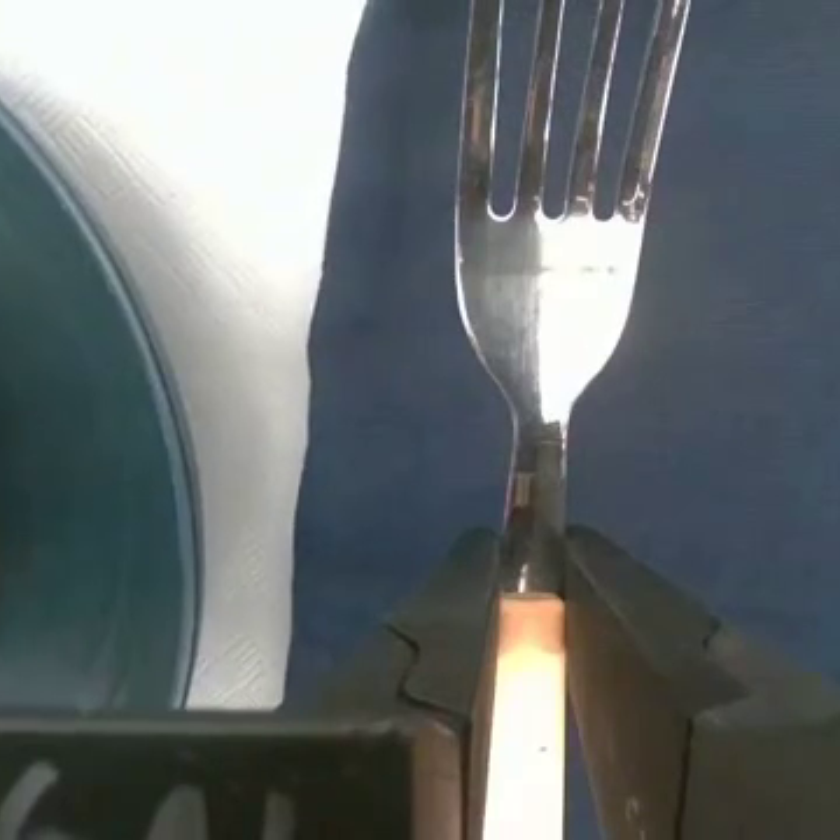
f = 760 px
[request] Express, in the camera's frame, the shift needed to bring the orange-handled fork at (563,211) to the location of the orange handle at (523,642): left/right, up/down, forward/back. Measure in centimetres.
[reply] 0.7 centimeters to the left, then 5.6 centimeters down, then 1.3 centimeters back.
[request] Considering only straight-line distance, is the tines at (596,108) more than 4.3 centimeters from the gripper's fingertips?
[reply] Yep.
